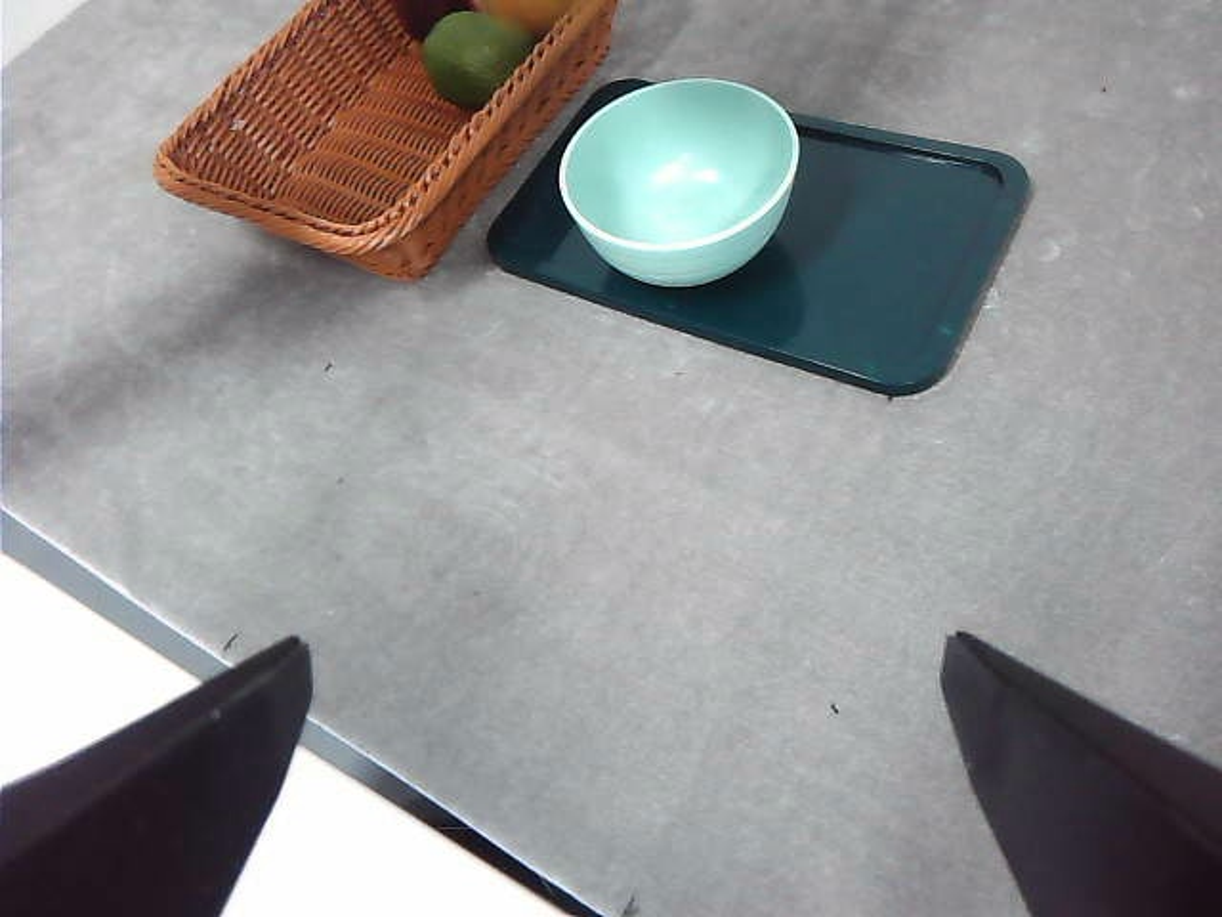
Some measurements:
Query: The bowl width, in cm? Reply in plain English.
Result: The real width of the bowl is roughly 11.9 centimeters.
